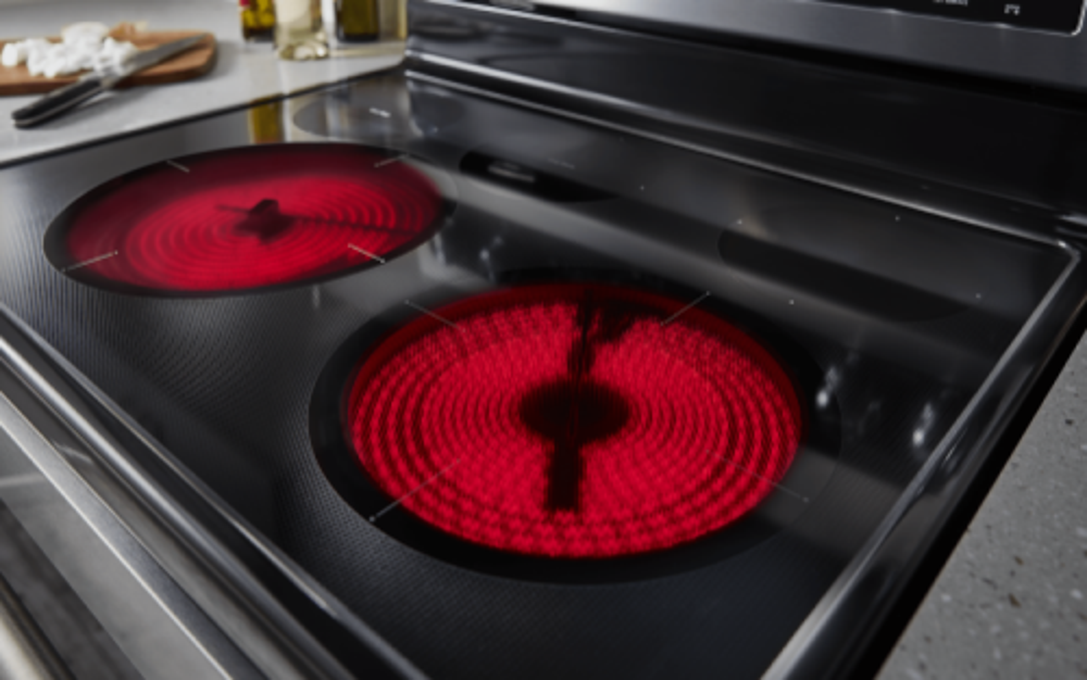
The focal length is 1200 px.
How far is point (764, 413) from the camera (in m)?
0.696
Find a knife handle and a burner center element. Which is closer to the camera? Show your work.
Knife handle: pixel (57, 103), depth ≈ 113.1 cm
Burner center element: pixel (572, 422), depth ≈ 69.5 cm
Compare the depths: 69.5 < 113.1
Closer: burner center element
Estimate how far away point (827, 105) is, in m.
0.927
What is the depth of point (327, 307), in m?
0.793
